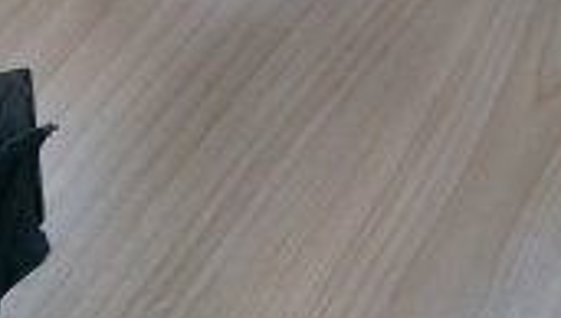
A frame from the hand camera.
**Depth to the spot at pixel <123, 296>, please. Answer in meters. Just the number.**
0.173

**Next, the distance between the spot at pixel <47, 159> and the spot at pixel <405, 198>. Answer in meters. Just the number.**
0.097

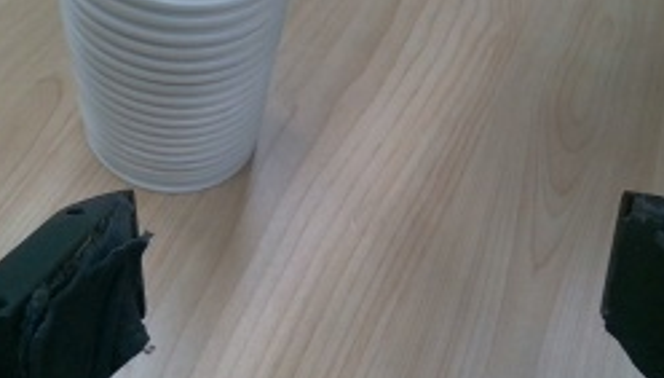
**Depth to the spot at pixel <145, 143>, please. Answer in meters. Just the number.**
0.206

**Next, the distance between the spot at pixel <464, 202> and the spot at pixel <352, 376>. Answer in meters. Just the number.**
0.099

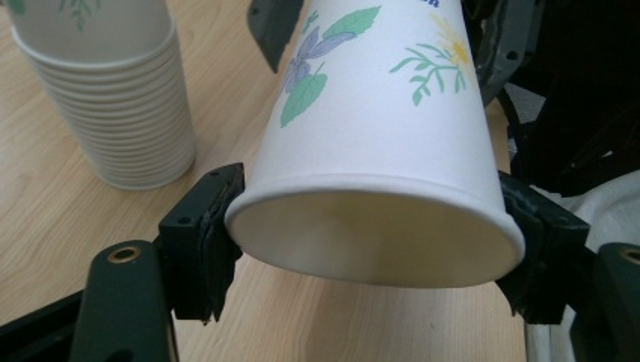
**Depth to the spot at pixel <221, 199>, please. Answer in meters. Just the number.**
0.084

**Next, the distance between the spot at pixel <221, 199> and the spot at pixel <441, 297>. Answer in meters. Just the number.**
0.190

